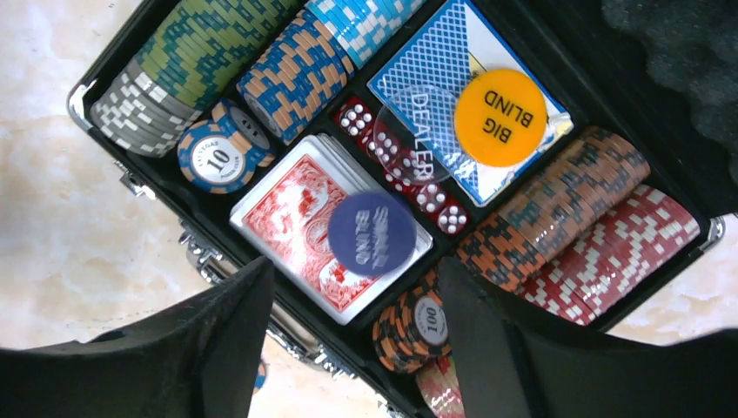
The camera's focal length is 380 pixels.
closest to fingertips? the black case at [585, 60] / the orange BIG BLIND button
The orange BIG BLIND button
